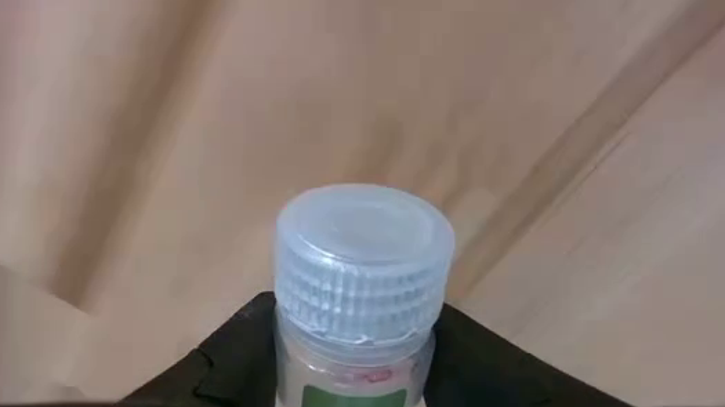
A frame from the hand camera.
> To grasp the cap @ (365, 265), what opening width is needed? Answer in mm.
31
